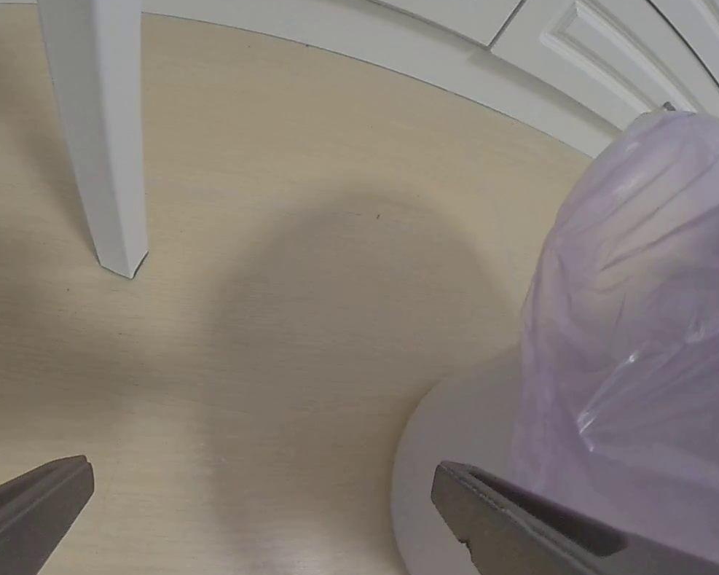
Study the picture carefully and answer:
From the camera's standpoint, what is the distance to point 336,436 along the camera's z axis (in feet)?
0.78

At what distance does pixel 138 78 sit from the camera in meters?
0.11

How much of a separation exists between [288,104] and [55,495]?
38.0 centimetres

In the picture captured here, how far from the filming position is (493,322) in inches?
13.85

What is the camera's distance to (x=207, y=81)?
1.070ft

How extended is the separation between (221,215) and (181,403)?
0.14 metres

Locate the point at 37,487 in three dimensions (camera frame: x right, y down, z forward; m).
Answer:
(-0.067, 0.045, 0.057)

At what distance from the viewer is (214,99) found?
319 millimetres

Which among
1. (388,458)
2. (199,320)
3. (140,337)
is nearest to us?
(140,337)

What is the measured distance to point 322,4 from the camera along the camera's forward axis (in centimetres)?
37.7

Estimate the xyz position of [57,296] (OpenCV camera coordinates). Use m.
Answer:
(-0.186, 0.006, 0.187)

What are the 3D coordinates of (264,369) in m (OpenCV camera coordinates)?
(-0.059, 0.053, 0.235)

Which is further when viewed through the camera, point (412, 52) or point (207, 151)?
point (412, 52)

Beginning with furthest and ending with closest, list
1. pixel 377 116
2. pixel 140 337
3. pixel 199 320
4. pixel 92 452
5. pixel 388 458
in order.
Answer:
1. pixel 377 116
2. pixel 388 458
3. pixel 199 320
4. pixel 140 337
5. pixel 92 452

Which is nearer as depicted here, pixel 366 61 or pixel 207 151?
pixel 207 151

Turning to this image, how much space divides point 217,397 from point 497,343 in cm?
24.7

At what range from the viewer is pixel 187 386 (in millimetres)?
207

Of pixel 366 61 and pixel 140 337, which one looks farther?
pixel 366 61

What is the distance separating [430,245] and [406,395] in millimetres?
144

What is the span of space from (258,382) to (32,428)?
14.1 cm

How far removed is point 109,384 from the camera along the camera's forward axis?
7.26 inches

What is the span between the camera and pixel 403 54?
455 millimetres

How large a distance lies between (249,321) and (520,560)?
0.692 ft
